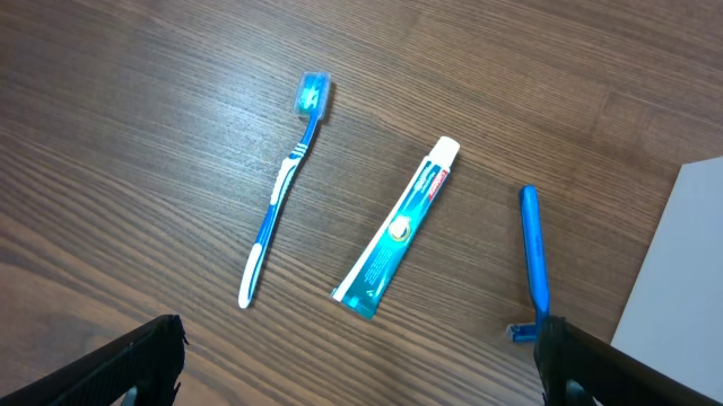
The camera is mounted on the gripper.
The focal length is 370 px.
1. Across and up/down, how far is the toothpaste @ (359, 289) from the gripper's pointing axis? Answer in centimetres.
It's 0.1 cm to the left and 10.2 cm down in the gripper's frame.
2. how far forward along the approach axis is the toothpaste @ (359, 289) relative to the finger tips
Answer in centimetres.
Close to 14.3 cm.
